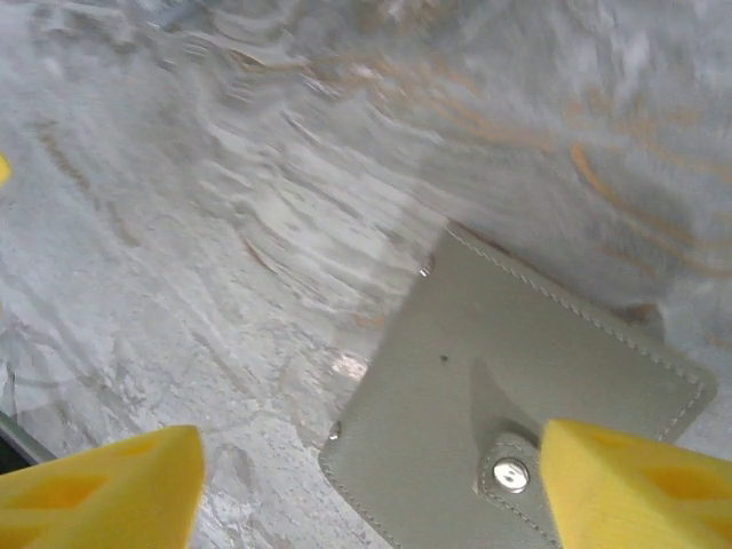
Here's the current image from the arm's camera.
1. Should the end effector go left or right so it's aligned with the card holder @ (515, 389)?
For the card holder @ (515, 389), it's right.
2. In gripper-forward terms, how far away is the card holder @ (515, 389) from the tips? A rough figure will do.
Still 3 centimetres.
